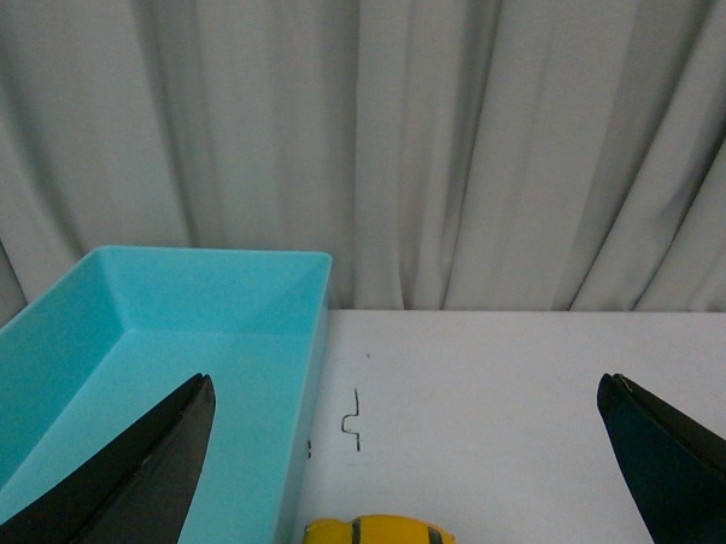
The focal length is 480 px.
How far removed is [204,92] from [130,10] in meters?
0.083

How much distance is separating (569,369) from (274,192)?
35.3 centimetres

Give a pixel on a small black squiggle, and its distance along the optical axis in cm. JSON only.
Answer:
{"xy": [344, 422], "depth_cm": 42.9}

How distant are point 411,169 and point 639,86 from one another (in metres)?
0.223

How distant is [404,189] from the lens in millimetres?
486

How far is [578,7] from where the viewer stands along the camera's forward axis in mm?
392

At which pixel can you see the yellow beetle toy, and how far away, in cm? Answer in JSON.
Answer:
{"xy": [381, 540], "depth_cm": 30.1}

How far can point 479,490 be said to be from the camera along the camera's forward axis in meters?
0.378

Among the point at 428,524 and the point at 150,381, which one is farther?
the point at 150,381

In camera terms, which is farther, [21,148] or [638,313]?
[638,313]

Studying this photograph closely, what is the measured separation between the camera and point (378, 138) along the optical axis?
44.3 centimetres

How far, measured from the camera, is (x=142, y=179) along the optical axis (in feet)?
1.531

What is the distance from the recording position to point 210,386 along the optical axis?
99 millimetres

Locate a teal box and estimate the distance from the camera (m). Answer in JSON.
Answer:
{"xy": [214, 256], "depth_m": 0.480}

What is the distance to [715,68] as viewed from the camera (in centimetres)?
41.9

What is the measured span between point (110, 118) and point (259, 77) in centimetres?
14.3

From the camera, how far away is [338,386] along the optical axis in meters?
0.466

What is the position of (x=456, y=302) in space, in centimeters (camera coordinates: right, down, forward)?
(11.0, 3.6, 57.0)

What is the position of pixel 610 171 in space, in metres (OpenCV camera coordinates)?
(0.253, -0.102, 0.492)

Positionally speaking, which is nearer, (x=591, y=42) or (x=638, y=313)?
(x=591, y=42)
